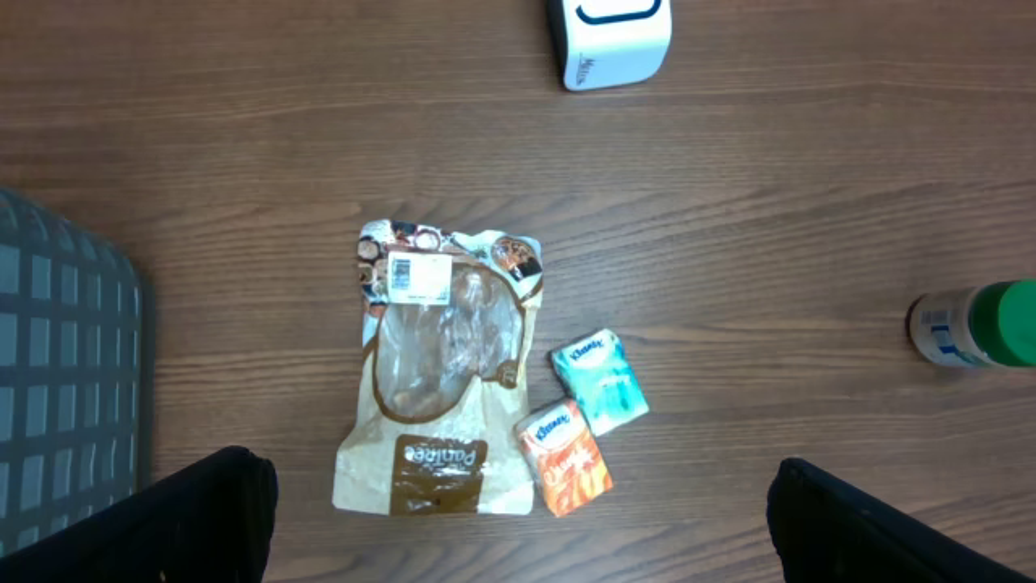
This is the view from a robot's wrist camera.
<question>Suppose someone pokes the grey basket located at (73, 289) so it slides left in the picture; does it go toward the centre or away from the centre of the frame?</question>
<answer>away from the centre</answer>
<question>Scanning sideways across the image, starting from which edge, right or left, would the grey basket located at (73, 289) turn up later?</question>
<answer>right</answer>
